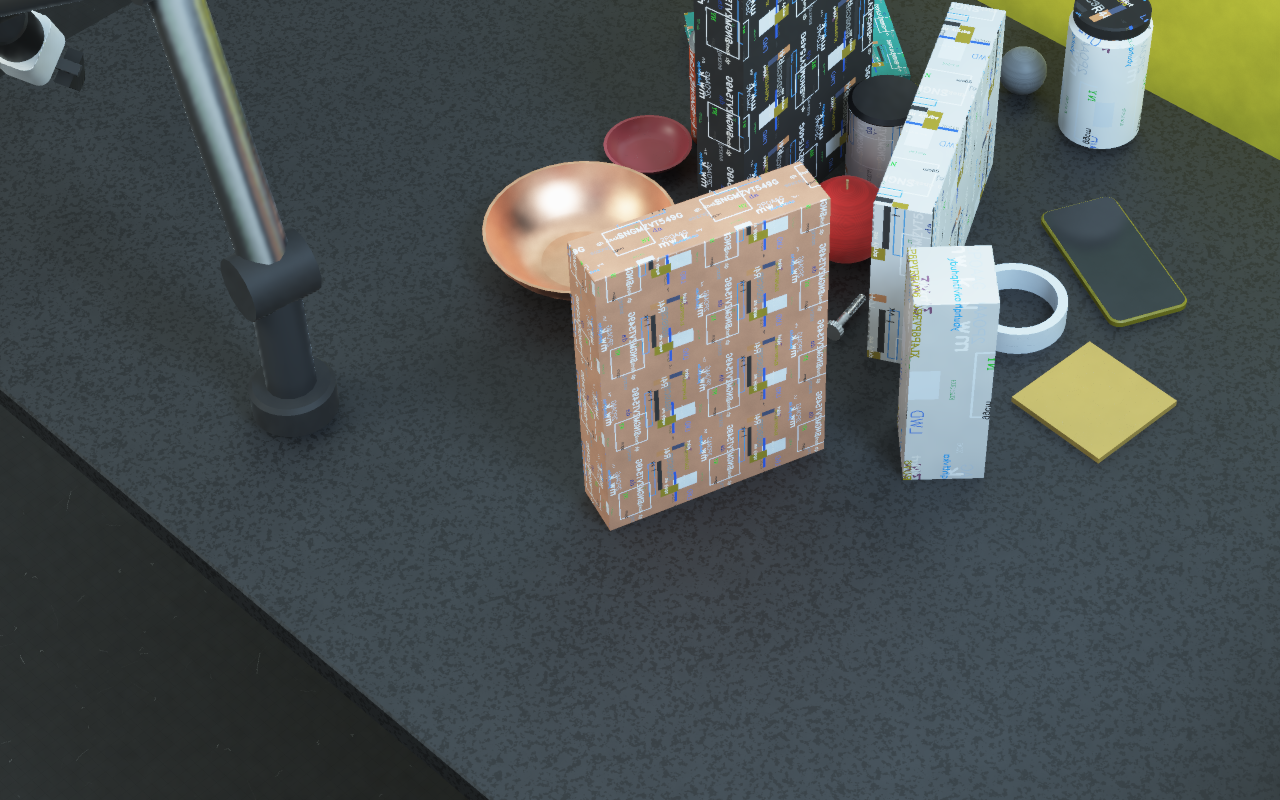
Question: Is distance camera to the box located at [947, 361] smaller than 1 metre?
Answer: No.

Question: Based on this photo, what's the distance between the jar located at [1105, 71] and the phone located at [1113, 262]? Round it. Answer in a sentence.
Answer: The vector from the jar located at [1105, 71] to the phone located at [1113, 262] has a length of 0.2 metres.

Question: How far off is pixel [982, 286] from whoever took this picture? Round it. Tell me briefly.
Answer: In camera coordinates, pixel [982, 286] has a depth of 2.0 metres.

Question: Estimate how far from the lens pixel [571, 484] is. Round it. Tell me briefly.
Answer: The distance between the lens and pixel [571, 484] is 2.2 metres.

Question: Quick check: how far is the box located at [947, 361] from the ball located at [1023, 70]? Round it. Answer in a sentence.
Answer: From the box located at [947, 361] to the ball located at [1023, 70] it is 0.5 metres.

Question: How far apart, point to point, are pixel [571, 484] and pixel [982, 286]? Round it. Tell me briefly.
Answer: As the crow flies, pixel [571, 484] to pixel [982, 286] is 0.4 metres.

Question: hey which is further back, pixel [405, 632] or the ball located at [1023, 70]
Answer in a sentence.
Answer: Of pixel [405, 632] and the ball located at [1023, 70], the more remote from the camera is the ball located at [1023, 70].

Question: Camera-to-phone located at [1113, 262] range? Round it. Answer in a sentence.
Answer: The phone located at [1113, 262] appears at a camera distance of 2.3 metres.

